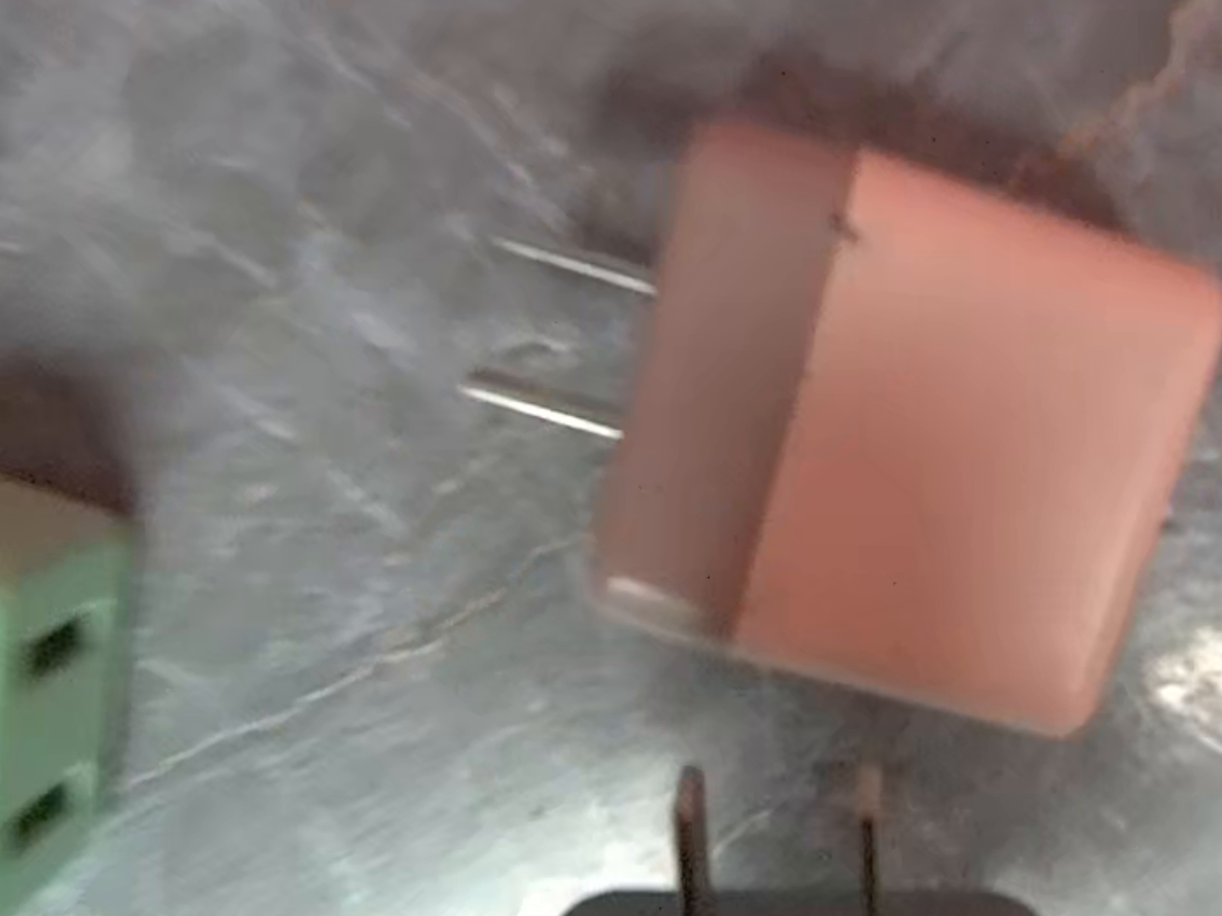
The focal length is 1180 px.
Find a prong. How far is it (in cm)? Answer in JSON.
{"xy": [506, 392], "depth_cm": 12.4}
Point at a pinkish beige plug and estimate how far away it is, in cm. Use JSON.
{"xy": [925, 369], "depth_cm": 9.4}
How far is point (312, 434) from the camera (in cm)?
12.6
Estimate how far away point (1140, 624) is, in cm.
12.6
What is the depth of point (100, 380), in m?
0.13
